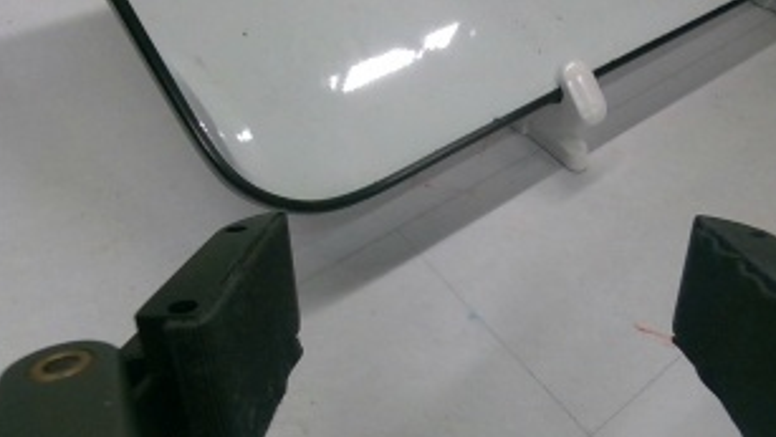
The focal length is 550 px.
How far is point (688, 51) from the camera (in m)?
0.26
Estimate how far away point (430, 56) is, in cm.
16.4
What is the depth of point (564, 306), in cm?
17.6
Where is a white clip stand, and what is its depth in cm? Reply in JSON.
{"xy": [557, 125], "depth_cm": 19.7}
